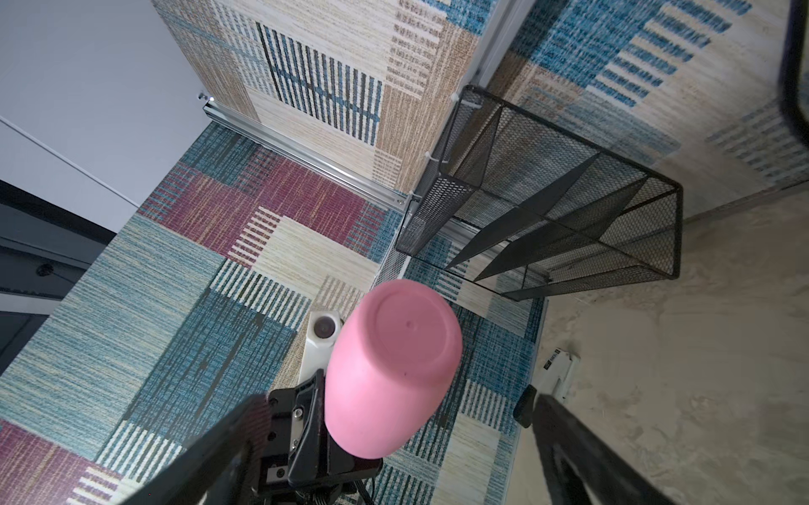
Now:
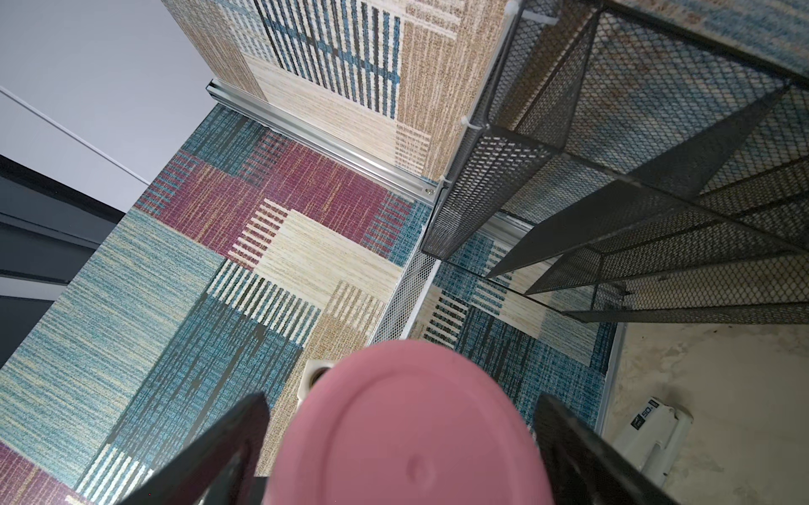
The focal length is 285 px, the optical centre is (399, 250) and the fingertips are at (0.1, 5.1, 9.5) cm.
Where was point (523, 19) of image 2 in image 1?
[462, 104]
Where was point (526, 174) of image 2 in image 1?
[463, 199]
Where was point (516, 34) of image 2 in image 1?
[458, 110]
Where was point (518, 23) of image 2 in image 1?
[459, 105]
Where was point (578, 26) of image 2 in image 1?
[491, 112]
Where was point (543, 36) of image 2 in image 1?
[474, 113]
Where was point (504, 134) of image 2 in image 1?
[447, 178]
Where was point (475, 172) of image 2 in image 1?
[435, 194]
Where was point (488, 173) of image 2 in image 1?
[442, 196]
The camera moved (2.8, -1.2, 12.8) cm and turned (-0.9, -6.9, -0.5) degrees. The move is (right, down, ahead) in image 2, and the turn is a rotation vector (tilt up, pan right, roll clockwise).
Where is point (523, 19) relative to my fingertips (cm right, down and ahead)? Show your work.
In image 1: (462, 104)
Lens distortion: small
Corrected for the turn = (462, 104) rotated by (0.9, 6.9, 0.5) degrees = (501, 94)
Shift in y = 94 - 19 = 75 px
Pixels from centre = 94 - 250 = -156 px
Depth = (focal length * move down - pixels from centre * move ahead) / shift = (285 * (-1.2) - (-156) * 12.8) / 75 = (-342 - (-1996.8)) / 75 = 1654.8 / 75 = 22.1 cm
Right of the camera ≈ 9.6 cm
Down from the camera ≈ -16.7 cm
Offset = (right, down, depth) - fingertips = (9.6, -16.7, 22.1) - (0.1, 5.1, 9.5) = (9.5, -21.8, 12.6) cm
Between the fingers? no
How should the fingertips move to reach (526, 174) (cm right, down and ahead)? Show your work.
In image 1: (463, 199)
Lens distortion: small
Corrected for the turn = (463, 199) rotated by (0.9, 6.9, 0.5) degrees = (501, 193)
Shift in x = 501 - 526 = -25 px
Pixels from centre = 501 - 399 = 102 px
Depth = (focal length * move right - pixels from centre * move ahead) / shift = (285 * 2.8 - 102 * 12.8) / (-25) = (798 - 1305.6) / (-25) = -507.6 / (-25) = 20.3 cm
Right of the camera ≈ 9.1 cm
Down from the camera ≈ -5.1 cm
Offset = (right, down, depth) - fingertips = (9.1, -5.1, 20.3) - (0.1, 5.1, 9.5) = (9.0, -10.2, 10.8) cm
Between the fingers? no
